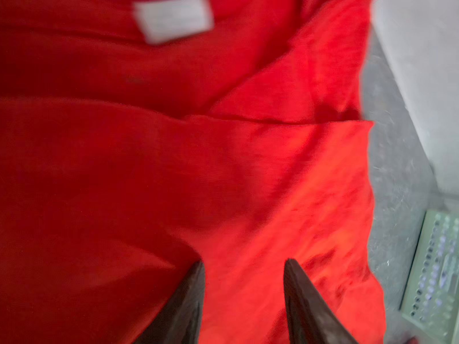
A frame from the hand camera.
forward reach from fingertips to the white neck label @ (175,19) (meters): 0.029
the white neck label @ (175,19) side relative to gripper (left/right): left
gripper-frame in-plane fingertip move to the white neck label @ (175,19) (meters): 0.026 left, then 0.101 up
